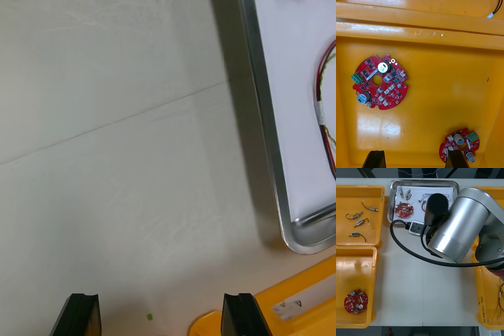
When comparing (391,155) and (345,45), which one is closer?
(345,45)

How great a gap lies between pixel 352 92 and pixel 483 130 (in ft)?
0.88

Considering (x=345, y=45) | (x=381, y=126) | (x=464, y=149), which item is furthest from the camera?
(x=464, y=149)

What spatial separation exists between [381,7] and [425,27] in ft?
0.16

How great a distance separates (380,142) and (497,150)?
23.7 centimetres

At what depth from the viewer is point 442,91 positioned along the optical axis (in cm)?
24.9

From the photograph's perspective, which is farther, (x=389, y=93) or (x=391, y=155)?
(x=391, y=155)

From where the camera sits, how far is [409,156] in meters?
0.30

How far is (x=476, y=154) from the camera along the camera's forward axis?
304 millimetres

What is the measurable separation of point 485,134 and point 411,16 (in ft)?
0.88

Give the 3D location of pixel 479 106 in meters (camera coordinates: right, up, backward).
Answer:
(0.114, -0.044, -0.264)

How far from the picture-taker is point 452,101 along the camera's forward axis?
0.26 metres

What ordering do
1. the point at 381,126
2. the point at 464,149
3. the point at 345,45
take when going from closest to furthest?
1. the point at 345,45
2. the point at 381,126
3. the point at 464,149

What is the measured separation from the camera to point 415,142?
28.4 centimetres

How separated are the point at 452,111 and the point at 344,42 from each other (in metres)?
0.22

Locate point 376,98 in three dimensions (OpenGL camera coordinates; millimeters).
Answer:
(-74, -24, -233)

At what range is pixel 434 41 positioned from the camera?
0.521ft

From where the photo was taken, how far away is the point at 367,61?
221 mm

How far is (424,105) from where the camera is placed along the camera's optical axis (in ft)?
0.84

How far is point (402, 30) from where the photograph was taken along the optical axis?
15.3 centimetres

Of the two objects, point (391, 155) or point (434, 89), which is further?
point (391, 155)

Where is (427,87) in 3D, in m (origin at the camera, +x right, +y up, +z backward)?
(0.014, -0.005, -0.244)
